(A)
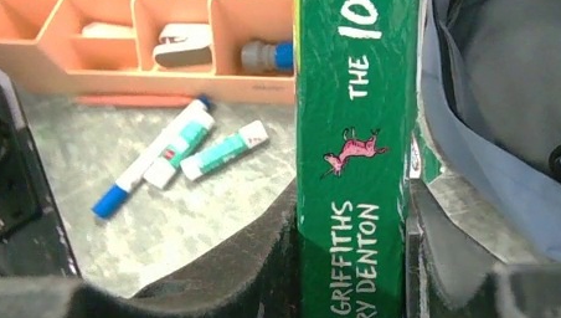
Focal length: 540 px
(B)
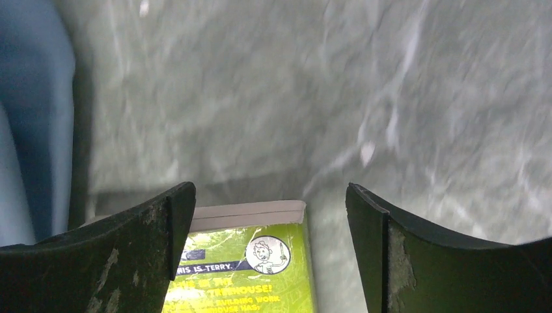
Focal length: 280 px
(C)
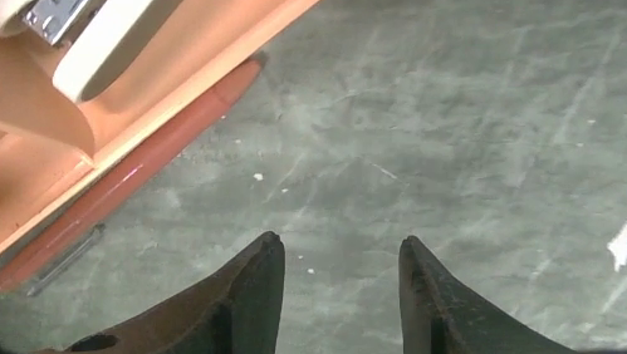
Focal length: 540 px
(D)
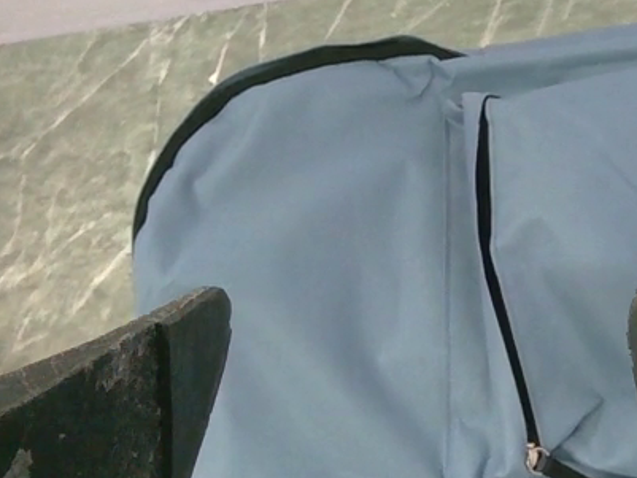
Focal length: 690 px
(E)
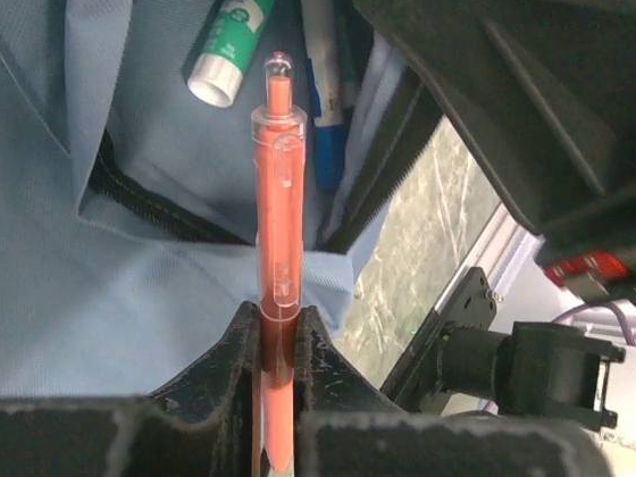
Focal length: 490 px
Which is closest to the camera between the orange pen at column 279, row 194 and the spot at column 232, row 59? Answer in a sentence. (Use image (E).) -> I'd say the orange pen at column 279, row 194.
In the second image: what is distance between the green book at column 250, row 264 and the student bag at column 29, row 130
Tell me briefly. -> Best guess: 121 mm.
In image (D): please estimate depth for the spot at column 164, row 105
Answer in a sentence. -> It's about 660 mm away.
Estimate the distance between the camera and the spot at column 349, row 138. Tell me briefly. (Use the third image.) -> Somewhere near 198 mm.
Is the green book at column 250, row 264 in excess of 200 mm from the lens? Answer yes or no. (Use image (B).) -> no
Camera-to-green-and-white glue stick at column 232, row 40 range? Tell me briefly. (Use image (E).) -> Estimated at 189 mm.
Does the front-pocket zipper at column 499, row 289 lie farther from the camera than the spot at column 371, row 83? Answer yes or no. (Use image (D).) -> no
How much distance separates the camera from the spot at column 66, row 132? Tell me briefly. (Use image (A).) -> Roughly 600 mm.
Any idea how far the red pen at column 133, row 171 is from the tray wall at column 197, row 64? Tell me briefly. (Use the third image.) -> Around 61 mm.
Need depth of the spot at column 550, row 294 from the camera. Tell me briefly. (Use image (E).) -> Approximately 667 mm.
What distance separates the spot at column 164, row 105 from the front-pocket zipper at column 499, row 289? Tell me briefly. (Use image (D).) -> Best guess: 422 mm.
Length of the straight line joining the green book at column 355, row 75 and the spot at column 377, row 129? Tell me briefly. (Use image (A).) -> About 11 mm, straight-line.
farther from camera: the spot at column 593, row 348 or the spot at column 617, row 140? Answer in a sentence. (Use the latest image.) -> That would be the spot at column 593, row 348.
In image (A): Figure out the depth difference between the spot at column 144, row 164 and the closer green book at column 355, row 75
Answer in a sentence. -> It's 436 mm deeper.
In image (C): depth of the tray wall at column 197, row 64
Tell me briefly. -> Depth: 158 mm.
